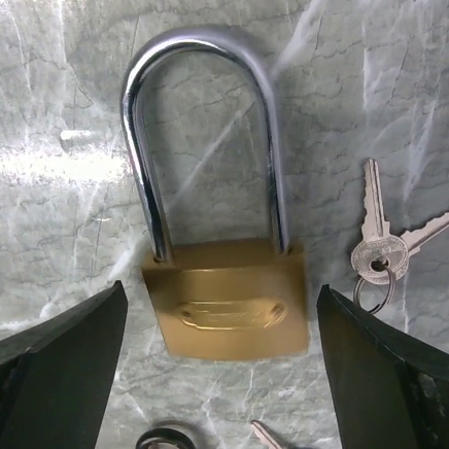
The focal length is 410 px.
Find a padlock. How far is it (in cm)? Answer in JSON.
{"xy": [228, 298], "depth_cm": 14.0}
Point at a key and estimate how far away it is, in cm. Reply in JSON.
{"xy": [417, 237], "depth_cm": 14.1}
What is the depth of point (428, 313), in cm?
16.1
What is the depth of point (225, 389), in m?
0.192
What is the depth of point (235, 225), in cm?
14.2
